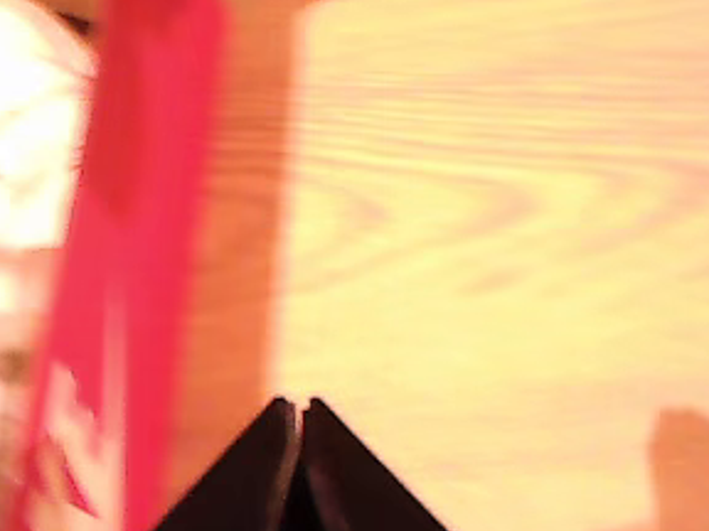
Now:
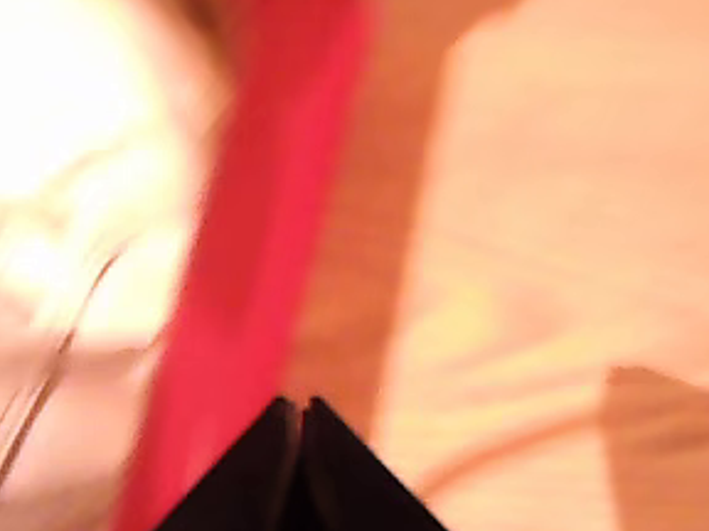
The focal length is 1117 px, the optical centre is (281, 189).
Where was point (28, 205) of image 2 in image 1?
out of view
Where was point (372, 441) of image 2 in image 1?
[261, 319]
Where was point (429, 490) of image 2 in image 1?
[310, 346]
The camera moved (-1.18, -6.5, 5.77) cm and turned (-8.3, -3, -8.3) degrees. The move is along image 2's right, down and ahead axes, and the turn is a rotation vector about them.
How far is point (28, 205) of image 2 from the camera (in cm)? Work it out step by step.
Match in image 1: out of view, so can't triangulate
Depth by eye ~ 23.5 cm
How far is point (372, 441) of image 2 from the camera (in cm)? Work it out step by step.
Match in image 1: (261, 319)
Lens distortion: small
With the camera's turn undone = (261, 319) rotated by (8.3, 3, 8.3) degrees = (313, 157)
Parallax in y = 157 - 441 = -284 px
Pixels from centre = 157 - 189 = -32 px
Depth = (focal length * move down - pixels from centre * move ahead) / parallax = (1117 * (-6.5) - (-32) * 5.77) / (-284) = (-7260.5 - (-184.64)) / (-284) = -7075.86 / (-284) = 24.9 cm
